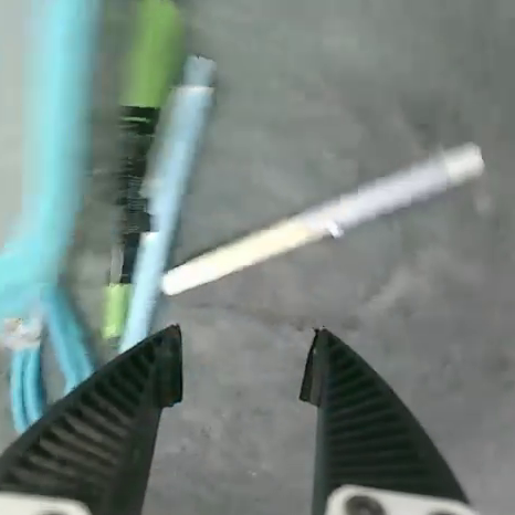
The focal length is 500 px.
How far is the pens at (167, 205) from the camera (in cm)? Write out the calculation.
Physical size ~ 1.4 cm
Edges: (148, 201), (180, 209)
Apparent size = sqrt((180 - 148)**2 + (209 - 201)**2) = 33 px
Depth = focal length * physical size / apparent size = 500 * 1.4 / 33 = 21.2 cm
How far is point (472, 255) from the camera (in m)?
0.22
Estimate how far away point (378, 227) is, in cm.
22.0
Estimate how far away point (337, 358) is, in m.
0.12
